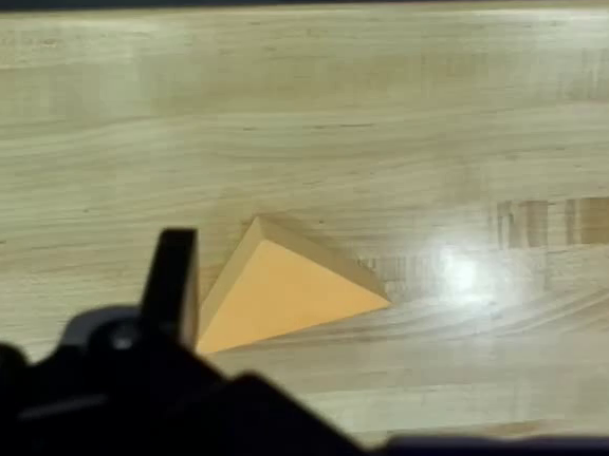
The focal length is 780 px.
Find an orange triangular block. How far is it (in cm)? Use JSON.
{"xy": [290, 286], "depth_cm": 37.4}
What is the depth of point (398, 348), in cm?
43.0
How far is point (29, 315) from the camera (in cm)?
40.8
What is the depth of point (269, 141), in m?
0.397
